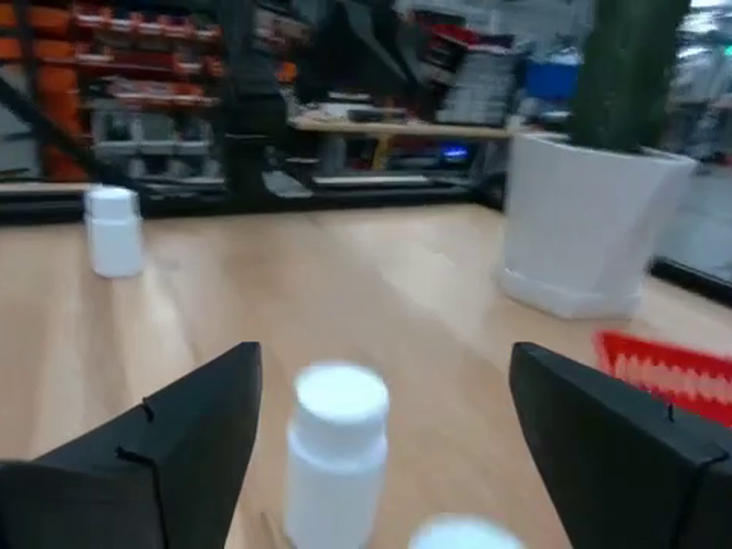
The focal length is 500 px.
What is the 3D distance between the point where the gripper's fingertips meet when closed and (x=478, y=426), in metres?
0.201

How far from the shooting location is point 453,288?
1.525 feet

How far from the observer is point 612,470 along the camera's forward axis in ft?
0.245

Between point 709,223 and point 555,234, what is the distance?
346.9 cm

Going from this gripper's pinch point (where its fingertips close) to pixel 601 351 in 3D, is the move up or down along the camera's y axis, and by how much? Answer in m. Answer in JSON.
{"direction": "down", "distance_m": 0.023}

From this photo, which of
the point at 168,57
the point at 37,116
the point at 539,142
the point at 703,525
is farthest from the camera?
the point at 168,57

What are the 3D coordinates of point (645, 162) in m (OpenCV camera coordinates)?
(0.208, -0.084, 0.379)

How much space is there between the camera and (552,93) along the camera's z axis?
2851 mm

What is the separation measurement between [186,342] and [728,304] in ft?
1.660

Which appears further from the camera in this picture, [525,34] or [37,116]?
[525,34]

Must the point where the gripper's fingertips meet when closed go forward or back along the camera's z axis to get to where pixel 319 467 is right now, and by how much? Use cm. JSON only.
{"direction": "forward", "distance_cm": 7.1}

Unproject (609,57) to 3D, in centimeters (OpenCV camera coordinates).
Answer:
(18.3, -16.4, 38.1)

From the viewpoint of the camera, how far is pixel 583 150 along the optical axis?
0.388 metres

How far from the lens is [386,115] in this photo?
238.7cm

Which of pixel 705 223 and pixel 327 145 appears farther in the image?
pixel 705 223

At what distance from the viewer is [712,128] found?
3239 mm

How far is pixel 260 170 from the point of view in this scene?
60.6 centimetres

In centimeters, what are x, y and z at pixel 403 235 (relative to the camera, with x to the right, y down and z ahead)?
(4.4, -4.7, 59.8)

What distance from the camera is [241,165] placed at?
1.951 ft

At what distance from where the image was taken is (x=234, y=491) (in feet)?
0.284

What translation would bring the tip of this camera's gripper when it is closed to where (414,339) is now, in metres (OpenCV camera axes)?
(0.032, 0.030, 0.263)

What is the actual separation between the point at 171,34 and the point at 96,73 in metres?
0.324

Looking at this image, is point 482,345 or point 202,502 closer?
point 202,502

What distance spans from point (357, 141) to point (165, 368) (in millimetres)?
2241

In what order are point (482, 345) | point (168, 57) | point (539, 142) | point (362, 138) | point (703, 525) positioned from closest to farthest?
point (703, 525) < point (482, 345) < point (539, 142) < point (168, 57) < point (362, 138)

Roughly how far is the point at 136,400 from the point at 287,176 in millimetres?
425

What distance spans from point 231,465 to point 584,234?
0.391 m
